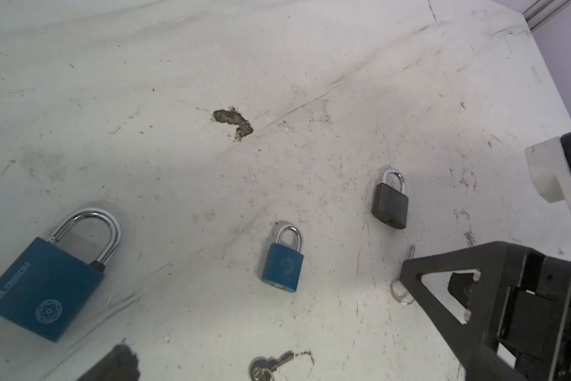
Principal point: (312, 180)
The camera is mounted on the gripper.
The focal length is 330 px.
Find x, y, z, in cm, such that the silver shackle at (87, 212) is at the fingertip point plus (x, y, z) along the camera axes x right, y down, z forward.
(-12.2, -3.3, 9.2)
